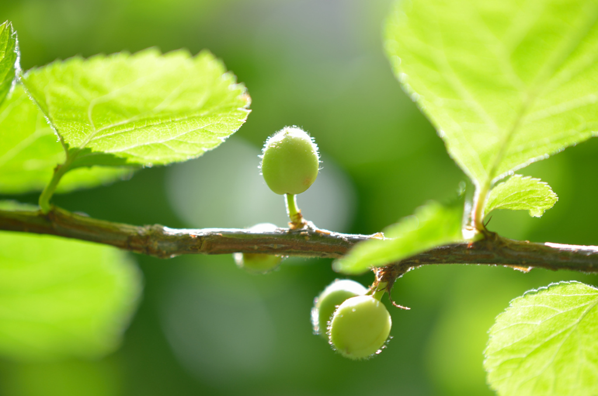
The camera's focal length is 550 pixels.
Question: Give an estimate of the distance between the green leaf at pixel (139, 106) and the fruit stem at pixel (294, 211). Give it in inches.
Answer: Straight line: 1.1 inches.

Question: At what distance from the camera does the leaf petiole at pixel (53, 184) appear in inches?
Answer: Maybe 3.2 inches.

